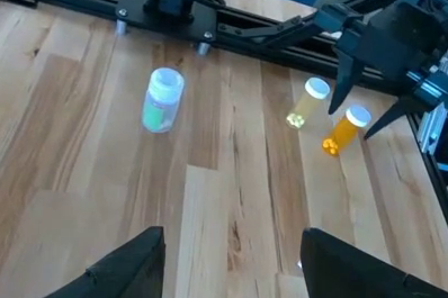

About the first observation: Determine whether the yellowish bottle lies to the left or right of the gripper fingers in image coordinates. right
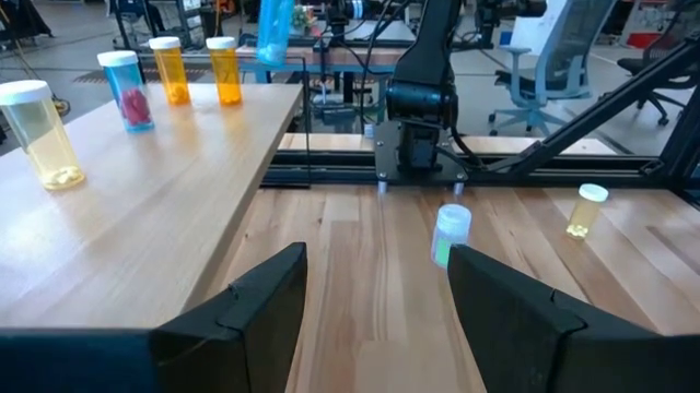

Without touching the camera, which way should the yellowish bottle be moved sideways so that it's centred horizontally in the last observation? right
